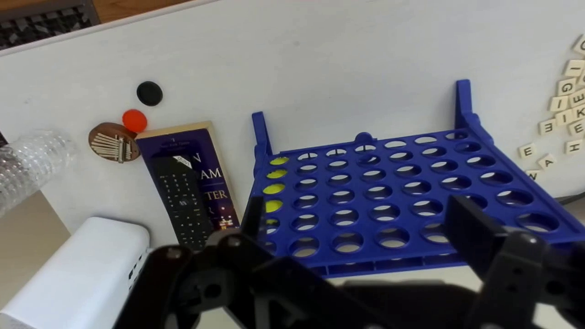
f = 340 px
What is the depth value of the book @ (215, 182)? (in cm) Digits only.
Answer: 47.9
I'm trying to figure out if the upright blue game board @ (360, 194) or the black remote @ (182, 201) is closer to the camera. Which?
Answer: upright blue game board
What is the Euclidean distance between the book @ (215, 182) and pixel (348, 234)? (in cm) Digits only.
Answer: 25.7
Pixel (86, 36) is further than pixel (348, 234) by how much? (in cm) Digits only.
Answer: 13.8
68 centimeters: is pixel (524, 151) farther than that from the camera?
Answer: nope
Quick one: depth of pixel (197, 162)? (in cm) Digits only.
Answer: 46.2
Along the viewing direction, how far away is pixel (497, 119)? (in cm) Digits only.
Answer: 44.4
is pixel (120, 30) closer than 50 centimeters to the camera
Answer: yep
